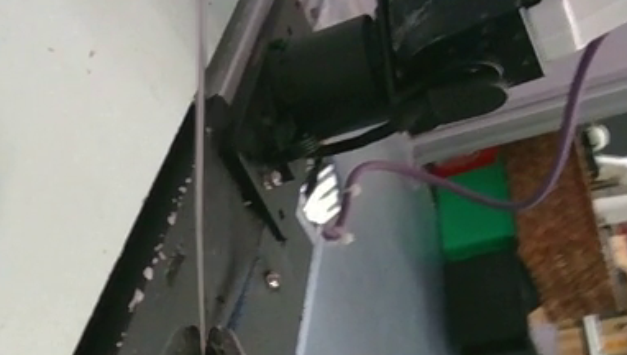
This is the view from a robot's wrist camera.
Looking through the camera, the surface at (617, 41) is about 0.732 metres away.
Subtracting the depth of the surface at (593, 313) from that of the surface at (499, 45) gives -0.482 metres.
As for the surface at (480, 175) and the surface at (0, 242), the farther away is the surface at (480, 175).
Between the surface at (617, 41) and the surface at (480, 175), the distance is 0.197 metres.
